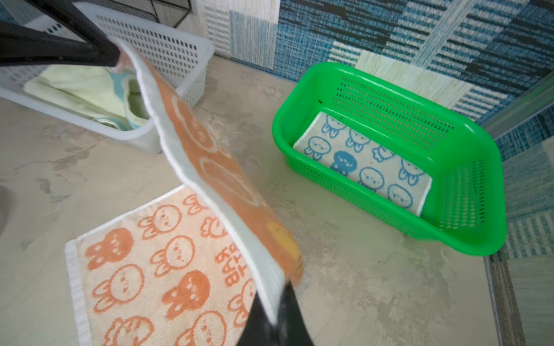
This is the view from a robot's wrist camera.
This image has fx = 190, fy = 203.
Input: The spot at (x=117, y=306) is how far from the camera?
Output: Close to 27.2 centimeters.
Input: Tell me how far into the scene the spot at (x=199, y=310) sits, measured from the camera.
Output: Somewhere near 27.9 centimeters.
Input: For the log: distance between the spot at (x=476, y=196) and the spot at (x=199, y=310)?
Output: My estimate is 47.1 centimeters.
